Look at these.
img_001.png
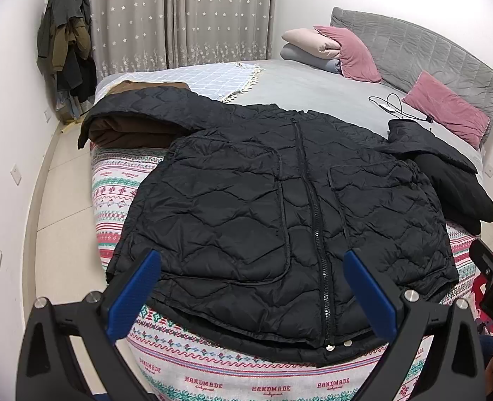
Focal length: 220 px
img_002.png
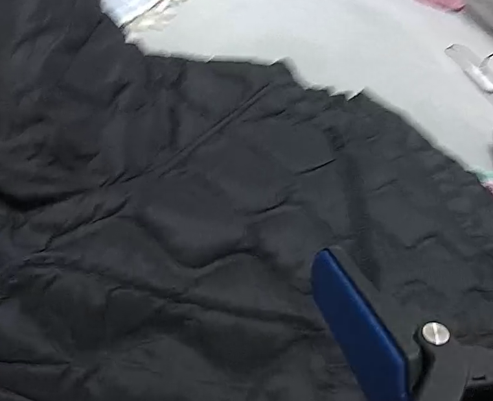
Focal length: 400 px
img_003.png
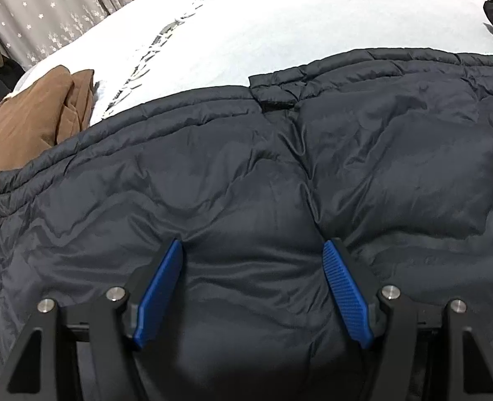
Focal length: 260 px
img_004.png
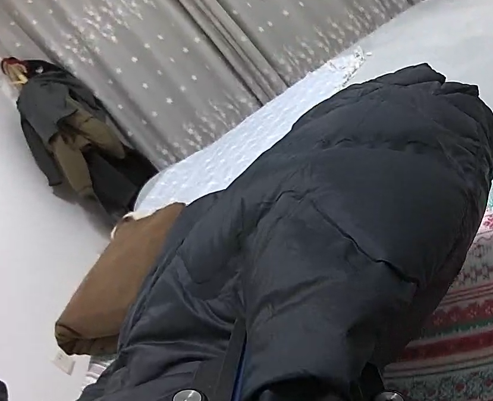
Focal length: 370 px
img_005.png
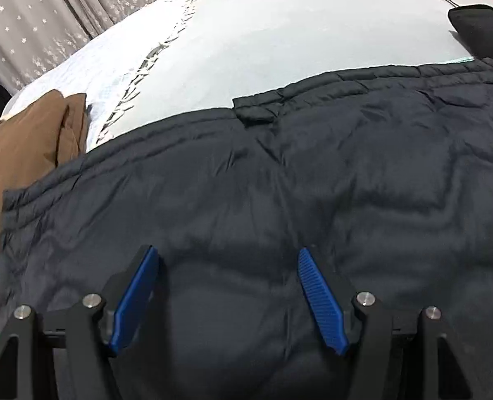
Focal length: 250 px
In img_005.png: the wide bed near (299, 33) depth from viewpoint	14 inches
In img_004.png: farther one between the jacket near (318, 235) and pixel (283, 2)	Pixel (283, 2)
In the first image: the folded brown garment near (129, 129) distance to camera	18 inches
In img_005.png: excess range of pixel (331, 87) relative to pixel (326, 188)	2 inches
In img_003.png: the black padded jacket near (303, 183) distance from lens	5 inches
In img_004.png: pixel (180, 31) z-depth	84 inches
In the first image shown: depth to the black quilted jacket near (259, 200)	14 inches
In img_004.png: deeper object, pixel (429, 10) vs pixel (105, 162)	Pixel (105, 162)
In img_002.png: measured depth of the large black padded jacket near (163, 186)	11 inches
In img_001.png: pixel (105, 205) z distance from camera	13 inches
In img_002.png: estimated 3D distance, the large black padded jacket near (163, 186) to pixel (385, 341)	9 inches
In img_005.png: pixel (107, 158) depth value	7 inches
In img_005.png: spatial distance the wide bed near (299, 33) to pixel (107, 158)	15 inches
